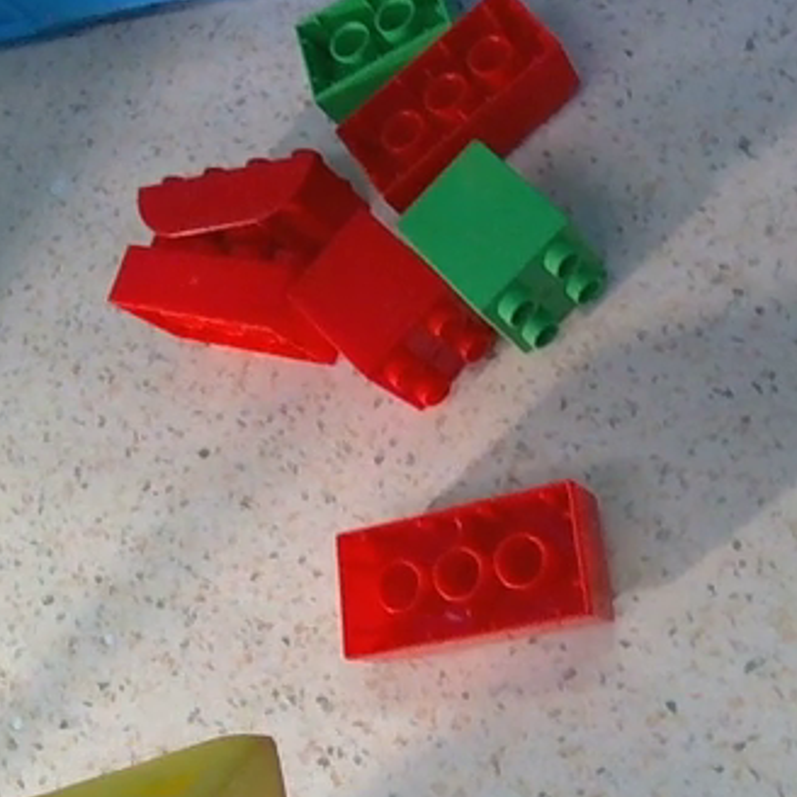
Question: The gripper's maximum opening is 10 mm. Is the green brick at [484, 227] narrow enough to go between the fingers? (yes/no)
Answer: No

Question: To get the green brick at [484, 227] to the red lego at [511, 564], which way does it have to go in the frame: down or up?
Answer: down

